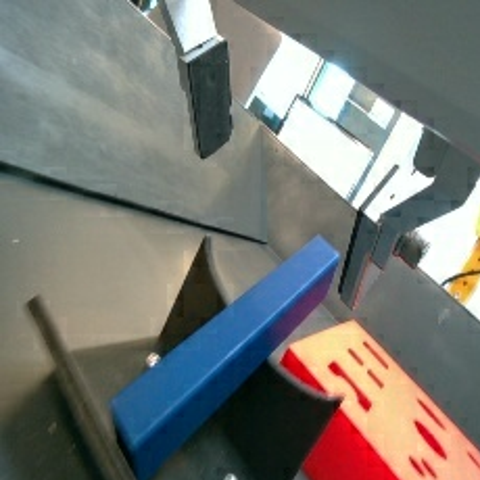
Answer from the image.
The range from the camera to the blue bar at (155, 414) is 13.3 centimetres.
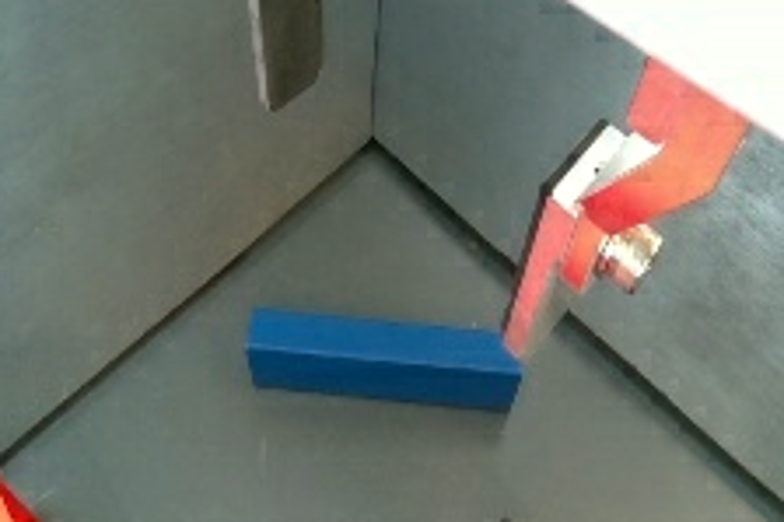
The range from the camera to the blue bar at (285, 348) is 29.6 centimetres.
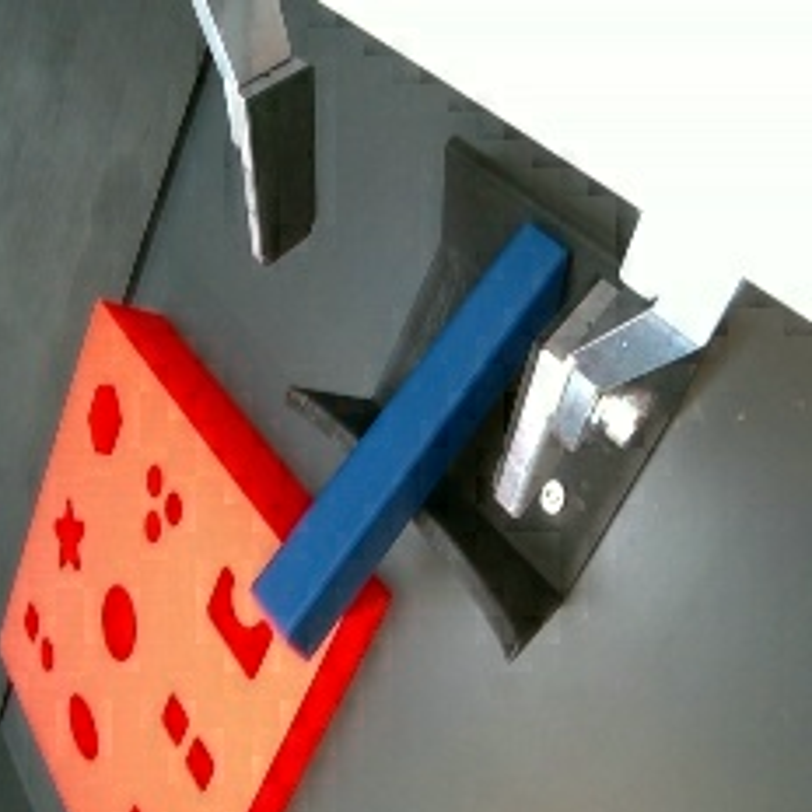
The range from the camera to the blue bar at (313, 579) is 18.4 centimetres.
